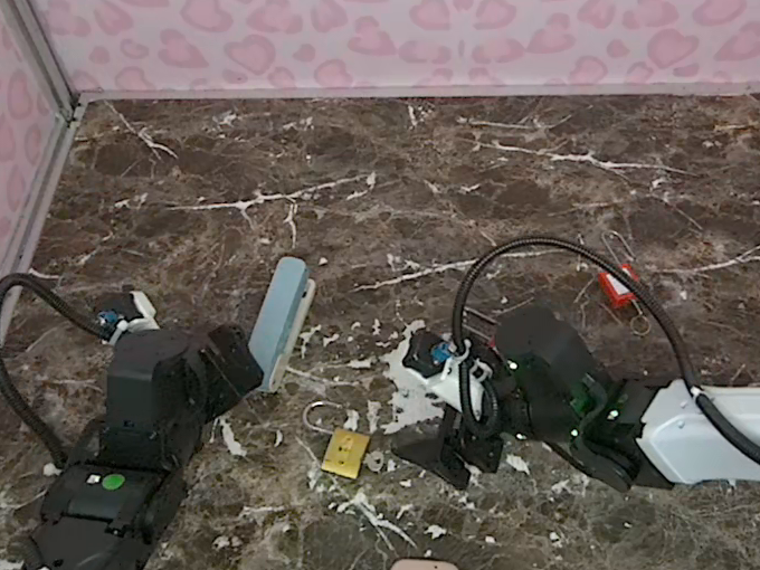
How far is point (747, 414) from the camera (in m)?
0.564
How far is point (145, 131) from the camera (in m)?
1.191
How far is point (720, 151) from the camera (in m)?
1.163
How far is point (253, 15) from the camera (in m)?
1.160
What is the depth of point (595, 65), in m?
1.238
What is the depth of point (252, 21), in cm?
116.6
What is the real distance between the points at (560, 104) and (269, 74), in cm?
43.3
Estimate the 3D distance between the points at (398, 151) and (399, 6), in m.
0.200
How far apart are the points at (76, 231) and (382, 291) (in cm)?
40.9
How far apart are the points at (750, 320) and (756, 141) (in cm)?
28.9
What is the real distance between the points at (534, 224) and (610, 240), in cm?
9.8
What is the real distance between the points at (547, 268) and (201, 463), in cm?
45.8
